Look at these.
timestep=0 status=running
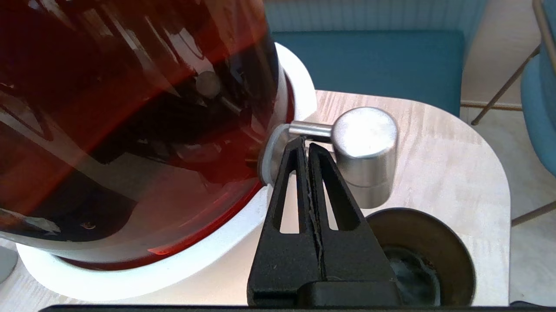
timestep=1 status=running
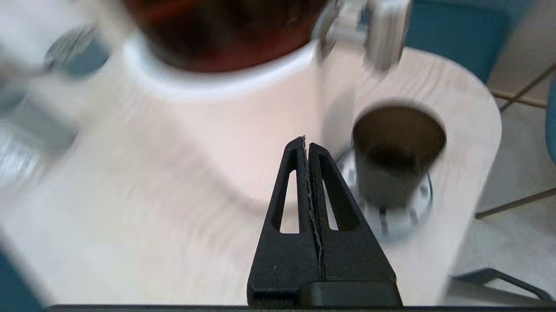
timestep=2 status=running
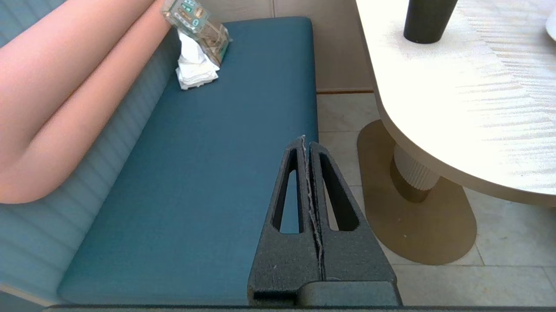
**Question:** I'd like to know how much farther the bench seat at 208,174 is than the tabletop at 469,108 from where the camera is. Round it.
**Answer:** 30cm.

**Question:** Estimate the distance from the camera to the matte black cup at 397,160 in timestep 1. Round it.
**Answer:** 31cm.

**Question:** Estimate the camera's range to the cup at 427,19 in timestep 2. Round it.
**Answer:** 43cm.

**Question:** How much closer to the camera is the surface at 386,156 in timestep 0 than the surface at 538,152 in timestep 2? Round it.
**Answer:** 20cm.

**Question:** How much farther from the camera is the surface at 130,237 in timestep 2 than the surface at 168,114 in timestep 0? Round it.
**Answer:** 45cm.

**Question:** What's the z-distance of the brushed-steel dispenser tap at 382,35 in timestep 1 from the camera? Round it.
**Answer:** 18cm.

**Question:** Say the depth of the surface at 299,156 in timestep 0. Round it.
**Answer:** 11cm.

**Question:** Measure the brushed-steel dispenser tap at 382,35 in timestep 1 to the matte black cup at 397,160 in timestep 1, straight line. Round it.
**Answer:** 16cm.

